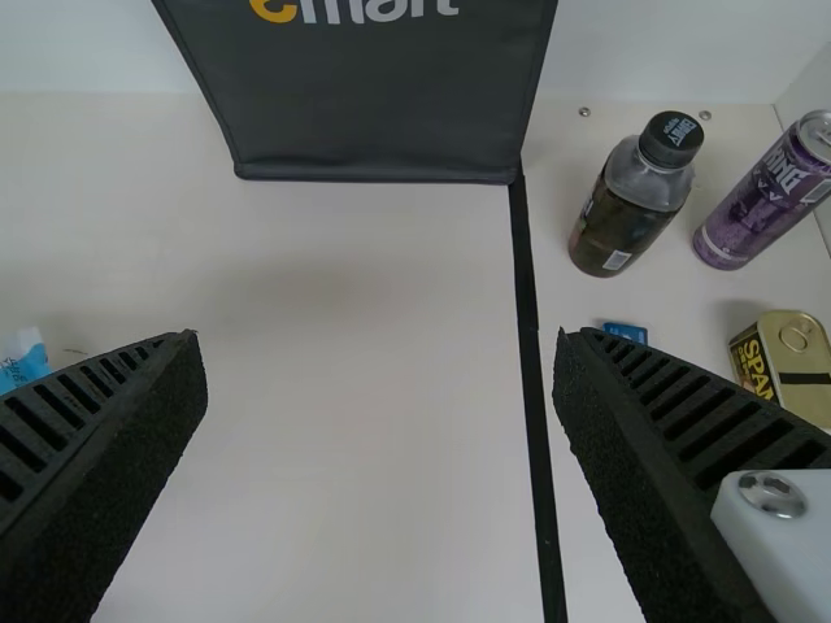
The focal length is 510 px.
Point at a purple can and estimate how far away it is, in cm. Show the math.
Pixel: (766, 203)
Edges: (749, 170), (803, 218)
Size in pixels = √((803 − 749)² + (218 − 170)²) = 72 px
Actual size ≈ 5.8 cm
Depth = focal length × actual size ÷ size in pixels = 510 × 5.8 ÷ 72 = 41.1 cm
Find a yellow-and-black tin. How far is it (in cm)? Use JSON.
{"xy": [783, 362], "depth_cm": 41.8}
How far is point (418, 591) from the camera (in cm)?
38.1
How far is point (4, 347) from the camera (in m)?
0.46
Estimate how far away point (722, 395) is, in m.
0.08
